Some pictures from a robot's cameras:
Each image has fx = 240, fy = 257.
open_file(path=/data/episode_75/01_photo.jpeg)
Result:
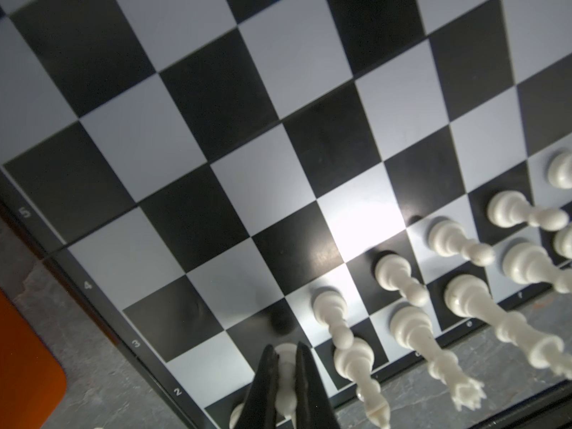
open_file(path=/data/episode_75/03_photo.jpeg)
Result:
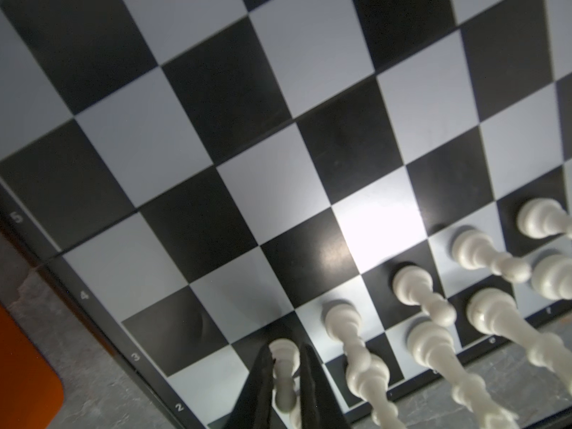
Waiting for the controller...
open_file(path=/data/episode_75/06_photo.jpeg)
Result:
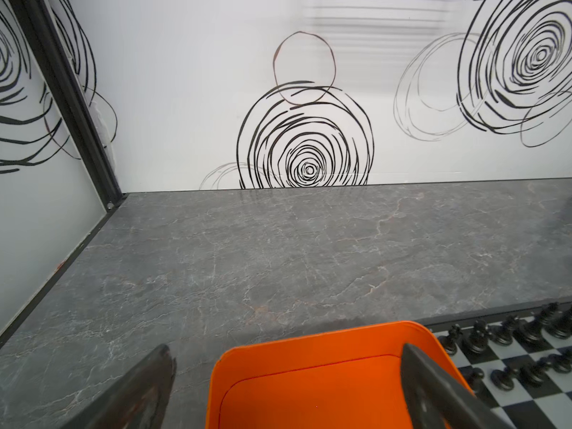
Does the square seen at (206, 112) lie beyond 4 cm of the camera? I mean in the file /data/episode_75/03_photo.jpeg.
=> Yes
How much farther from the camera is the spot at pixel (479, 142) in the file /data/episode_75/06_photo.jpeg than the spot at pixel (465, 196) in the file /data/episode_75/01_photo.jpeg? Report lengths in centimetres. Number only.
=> 45.0
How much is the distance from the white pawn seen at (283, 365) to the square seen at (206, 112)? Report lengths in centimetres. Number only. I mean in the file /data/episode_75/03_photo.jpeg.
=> 9.3
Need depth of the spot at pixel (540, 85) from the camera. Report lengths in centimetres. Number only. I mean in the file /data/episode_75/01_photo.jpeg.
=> 10.1
